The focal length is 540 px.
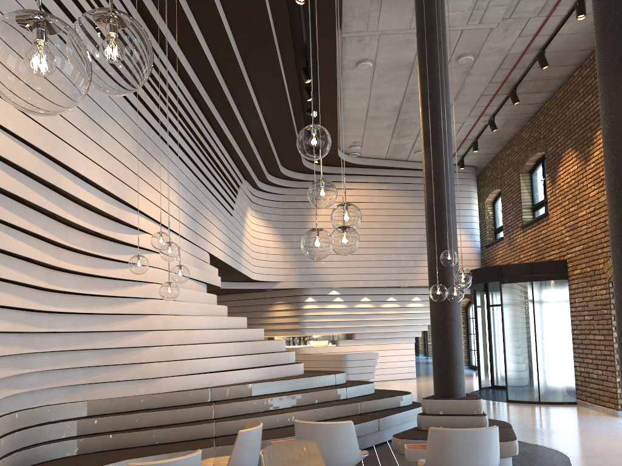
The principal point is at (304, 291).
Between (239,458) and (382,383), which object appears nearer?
(239,458)

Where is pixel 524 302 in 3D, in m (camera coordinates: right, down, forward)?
(4.34, 0.23, 10.59)

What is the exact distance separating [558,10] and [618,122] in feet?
23.1

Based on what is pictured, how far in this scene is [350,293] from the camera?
14.9m

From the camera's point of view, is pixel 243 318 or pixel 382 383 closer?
pixel 243 318

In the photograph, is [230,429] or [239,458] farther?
[230,429]

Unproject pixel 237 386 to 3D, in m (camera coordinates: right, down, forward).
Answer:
(-0.85, 1.20, 6.72)

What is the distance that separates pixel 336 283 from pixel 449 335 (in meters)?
8.09

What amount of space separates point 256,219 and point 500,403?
7220 mm

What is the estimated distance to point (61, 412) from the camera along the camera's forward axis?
5378mm

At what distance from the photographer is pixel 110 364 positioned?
235 inches

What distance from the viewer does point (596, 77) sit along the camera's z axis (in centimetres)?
903

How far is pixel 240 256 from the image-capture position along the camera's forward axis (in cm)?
1169

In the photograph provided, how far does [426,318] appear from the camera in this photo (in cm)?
1660

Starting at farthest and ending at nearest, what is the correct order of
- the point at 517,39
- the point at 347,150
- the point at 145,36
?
the point at 347,150 → the point at 517,39 → the point at 145,36

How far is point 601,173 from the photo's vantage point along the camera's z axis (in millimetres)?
8957

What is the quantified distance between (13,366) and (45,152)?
1848mm

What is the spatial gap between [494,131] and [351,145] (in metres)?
3.42

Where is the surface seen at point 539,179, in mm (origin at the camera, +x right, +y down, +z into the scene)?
(5402, -2555, 12315)

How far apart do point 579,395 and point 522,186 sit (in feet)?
17.1

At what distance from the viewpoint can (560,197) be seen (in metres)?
10.5

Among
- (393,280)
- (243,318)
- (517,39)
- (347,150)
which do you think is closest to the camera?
(243,318)

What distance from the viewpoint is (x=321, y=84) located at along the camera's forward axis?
376 inches
